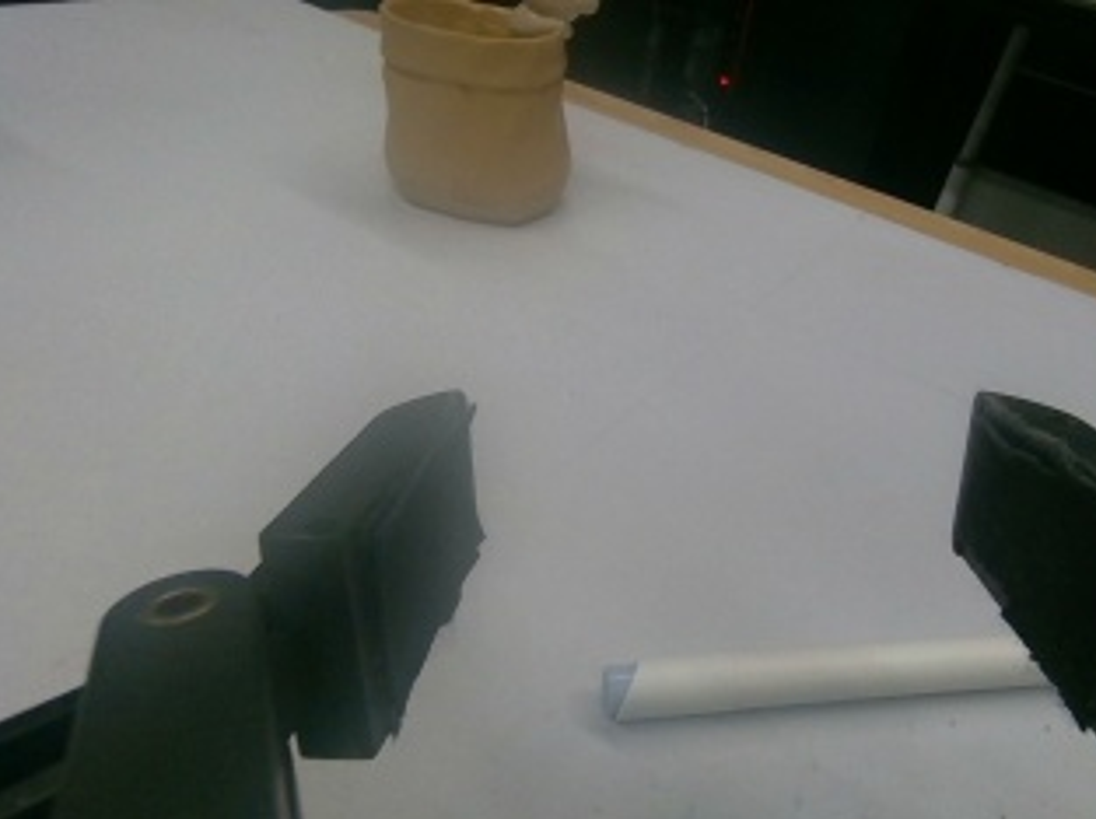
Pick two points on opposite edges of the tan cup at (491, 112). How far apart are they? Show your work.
Actual size ≈ 7.2 cm
Opposite edges: (390, 112), (562, 112)
Apparent size = 562 - 390 = 172 px
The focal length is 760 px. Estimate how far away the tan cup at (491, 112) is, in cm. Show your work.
Distance = focal length * actual size / apparent size = 760 * 7.2 / 172 = 31.8 cm
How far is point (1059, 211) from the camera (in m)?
1.501
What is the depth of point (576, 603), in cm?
18.8
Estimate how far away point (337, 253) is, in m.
0.301
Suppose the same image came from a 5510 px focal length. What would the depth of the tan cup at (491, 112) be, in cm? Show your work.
Distance = focal length * actual size / apparent size = 5510 * 7.2 / 172 = 230.7 cm
